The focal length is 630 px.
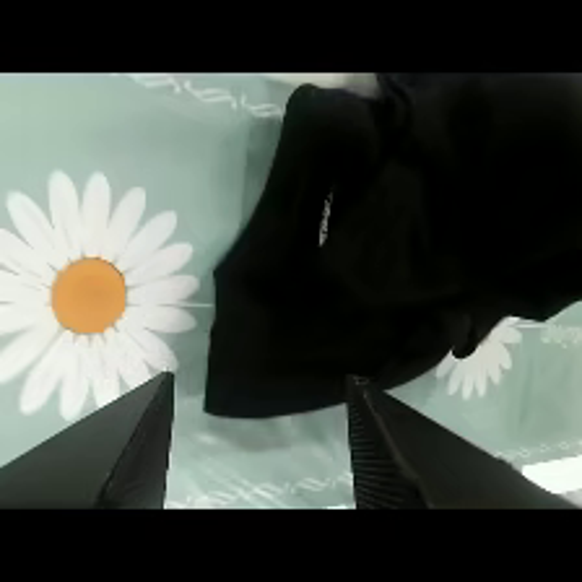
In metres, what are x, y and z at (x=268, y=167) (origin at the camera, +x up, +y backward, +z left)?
(0.077, -0.360, 0.001)

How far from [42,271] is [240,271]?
107 mm

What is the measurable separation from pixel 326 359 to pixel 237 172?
128mm

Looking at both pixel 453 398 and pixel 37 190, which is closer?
pixel 37 190

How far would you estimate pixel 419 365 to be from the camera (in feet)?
1.448

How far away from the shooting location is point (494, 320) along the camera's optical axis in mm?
485

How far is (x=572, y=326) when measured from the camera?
0.566 m

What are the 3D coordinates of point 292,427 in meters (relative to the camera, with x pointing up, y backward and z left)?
(-0.077, -0.382, -0.013)

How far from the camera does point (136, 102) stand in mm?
311

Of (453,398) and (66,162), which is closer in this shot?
(66,162)

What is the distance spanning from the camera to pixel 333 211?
1.255ft

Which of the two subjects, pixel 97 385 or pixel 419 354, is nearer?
pixel 97 385

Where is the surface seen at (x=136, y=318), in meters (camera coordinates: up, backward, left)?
(-0.009, -0.317, 0.069)

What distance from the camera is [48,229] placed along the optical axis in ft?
0.947

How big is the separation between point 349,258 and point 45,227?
18.2 centimetres

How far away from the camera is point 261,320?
1.173 ft

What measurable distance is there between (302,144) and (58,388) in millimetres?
189

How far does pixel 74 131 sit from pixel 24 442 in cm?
14.8

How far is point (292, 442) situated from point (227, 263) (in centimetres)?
12.0

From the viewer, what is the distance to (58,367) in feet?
0.968

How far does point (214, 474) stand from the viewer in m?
0.351
